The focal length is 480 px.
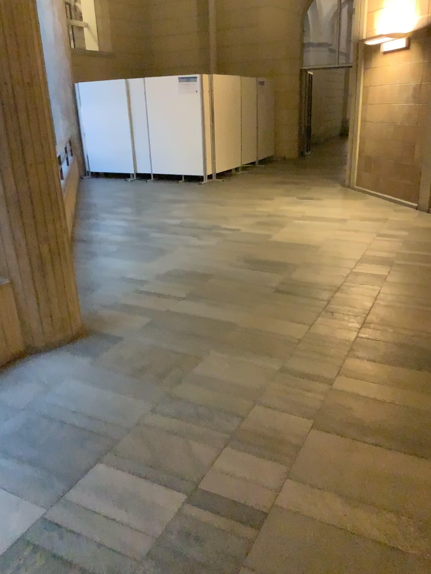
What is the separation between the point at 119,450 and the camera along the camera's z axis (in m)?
2.10

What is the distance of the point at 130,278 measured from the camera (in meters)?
4.16

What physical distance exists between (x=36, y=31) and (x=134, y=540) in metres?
2.48

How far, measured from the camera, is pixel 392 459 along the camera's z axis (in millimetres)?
1990

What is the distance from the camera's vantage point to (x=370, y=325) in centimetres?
319

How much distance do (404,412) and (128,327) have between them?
71.5 inches

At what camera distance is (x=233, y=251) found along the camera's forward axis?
4.79m

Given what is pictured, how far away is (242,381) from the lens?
2.60 metres

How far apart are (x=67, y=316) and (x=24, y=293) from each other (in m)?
0.32

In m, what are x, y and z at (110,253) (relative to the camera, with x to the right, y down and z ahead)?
(-1.05, -0.28, 4.80)

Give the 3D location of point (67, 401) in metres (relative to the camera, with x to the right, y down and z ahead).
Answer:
(-0.76, 0.62, 2.46)

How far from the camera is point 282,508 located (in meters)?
1.77

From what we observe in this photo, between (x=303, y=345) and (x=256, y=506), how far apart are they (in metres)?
1.33

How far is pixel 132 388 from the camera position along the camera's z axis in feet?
8.42

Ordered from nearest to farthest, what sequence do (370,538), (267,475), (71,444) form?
(370,538) → (267,475) → (71,444)

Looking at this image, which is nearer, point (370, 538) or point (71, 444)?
point (370, 538)

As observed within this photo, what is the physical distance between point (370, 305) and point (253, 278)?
3.37 ft

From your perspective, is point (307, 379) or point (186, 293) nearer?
point (307, 379)

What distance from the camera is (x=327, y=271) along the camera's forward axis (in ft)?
13.8

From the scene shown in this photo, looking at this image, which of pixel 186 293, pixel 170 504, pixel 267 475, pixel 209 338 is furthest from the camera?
pixel 186 293

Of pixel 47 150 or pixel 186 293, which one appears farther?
pixel 186 293

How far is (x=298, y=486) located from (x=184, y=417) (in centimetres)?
67

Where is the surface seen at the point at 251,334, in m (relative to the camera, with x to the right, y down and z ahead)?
(0.24, 0.35, 3.13)
